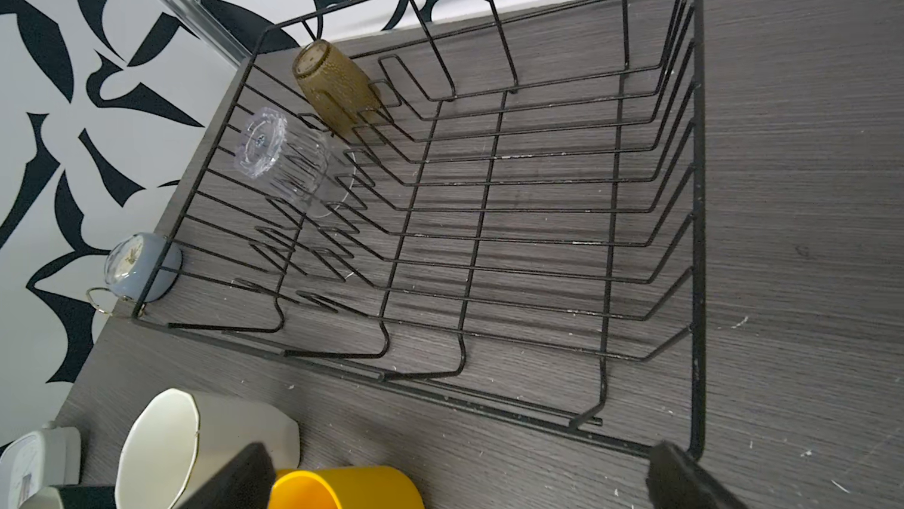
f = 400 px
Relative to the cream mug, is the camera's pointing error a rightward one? yes
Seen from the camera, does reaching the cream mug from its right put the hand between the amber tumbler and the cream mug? yes
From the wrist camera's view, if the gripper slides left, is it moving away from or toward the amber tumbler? toward
